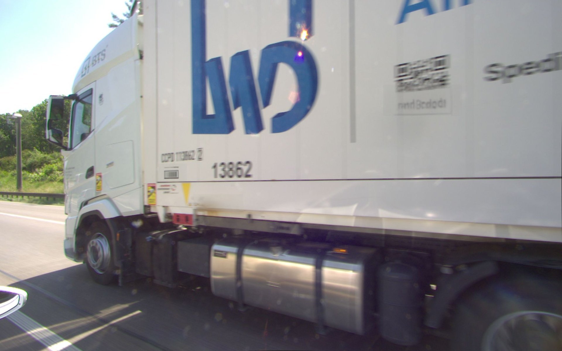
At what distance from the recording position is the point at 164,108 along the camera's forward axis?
3.44m

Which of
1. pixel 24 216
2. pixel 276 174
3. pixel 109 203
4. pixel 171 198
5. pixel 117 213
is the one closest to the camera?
pixel 276 174

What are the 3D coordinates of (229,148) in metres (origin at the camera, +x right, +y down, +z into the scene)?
(-0.51, -0.31, 2.81)

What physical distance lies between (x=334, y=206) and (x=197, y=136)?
5.50 feet

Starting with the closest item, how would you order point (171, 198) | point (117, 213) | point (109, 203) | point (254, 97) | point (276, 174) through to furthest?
point (276, 174), point (254, 97), point (171, 198), point (117, 213), point (109, 203)

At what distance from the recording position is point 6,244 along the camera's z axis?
7.02 m

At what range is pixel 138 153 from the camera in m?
3.68

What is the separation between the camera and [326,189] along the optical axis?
2.28m

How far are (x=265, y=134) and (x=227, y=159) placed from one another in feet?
1.64

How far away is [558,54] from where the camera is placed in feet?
5.16

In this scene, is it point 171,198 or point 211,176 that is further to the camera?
point 171,198

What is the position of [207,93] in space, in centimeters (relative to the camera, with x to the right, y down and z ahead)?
(-77, -88, 298)

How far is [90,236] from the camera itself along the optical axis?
4.32m

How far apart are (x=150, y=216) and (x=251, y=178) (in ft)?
5.34

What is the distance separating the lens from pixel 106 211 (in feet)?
13.2

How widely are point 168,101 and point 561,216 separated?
142 inches

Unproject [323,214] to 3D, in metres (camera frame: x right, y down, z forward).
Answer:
(0.33, 0.26, 2.29)

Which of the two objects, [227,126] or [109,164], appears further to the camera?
[109,164]

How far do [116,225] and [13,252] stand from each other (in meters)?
3.74

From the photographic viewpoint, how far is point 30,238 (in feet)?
25.7

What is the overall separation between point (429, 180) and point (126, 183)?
3.58 meters

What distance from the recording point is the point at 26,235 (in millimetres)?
8292

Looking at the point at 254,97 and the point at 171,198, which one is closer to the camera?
the point at 254,97
